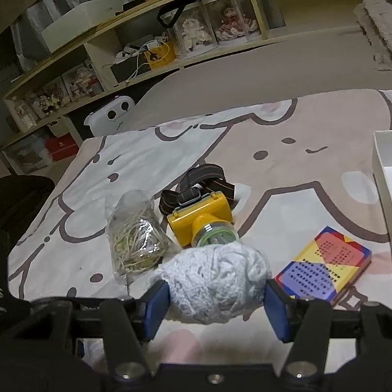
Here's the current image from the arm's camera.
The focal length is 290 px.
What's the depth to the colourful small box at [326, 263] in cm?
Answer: 24.9
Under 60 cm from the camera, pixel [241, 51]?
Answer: no
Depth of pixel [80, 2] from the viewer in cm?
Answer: 120.6
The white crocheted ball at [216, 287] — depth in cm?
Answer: 12.4
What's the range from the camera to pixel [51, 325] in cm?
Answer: 7.5
